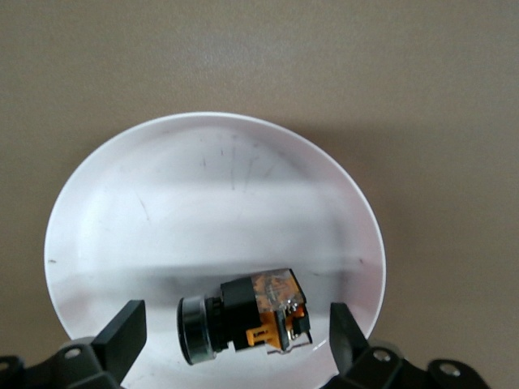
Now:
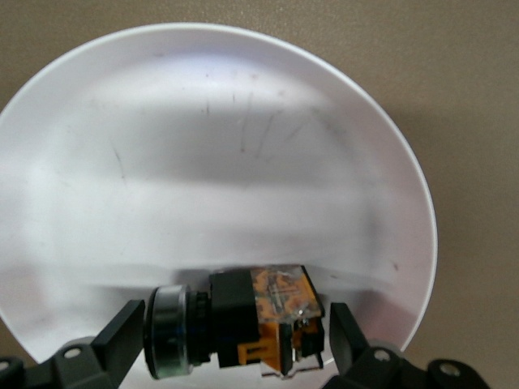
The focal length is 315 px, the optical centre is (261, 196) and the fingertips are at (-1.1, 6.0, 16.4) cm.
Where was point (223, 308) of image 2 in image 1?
[232, 306]
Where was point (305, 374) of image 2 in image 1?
[299, 348]
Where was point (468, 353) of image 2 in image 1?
[426, 322]
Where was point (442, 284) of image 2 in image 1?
[395, 271]
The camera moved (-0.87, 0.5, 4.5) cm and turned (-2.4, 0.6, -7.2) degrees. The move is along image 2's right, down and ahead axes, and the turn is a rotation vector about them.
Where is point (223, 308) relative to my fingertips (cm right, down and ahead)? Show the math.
Same point in image 1: (232, 306)
Lens distortion: small
With the camera's turn undone = (232, 306) rotated by (2.4, -0.6, 7.2) degrees = (217, 287)
Parallax in y = 287 - 308 = -21 px
Pixels from centre = 287 - 196 = 91 px
Depth = (focal length * move down - pixels from centre * move ahead) / parallax = (315 * 0.5 - 91 * 4.5) / (-21) = (157.5 - 409.5) / (-21) = -252 / (-21) = 12.0 cm
Right of the camera = (x - centre x) * depth / focal length = (223 - 261) * 12.0 / 315 = -1.4 cm
Down from the camera = (y - centre y) * depth / focal length = (308 - 196) * 12.0 / 315 = 4.3 cm
From the fingertips = (right, down, depth) - fingertips = (-1.4, 4.3, 12.0) - (-1.1, 6.0, 16.4) = (-0.3, -1.7, -4.4) cm
Between the fingers? no
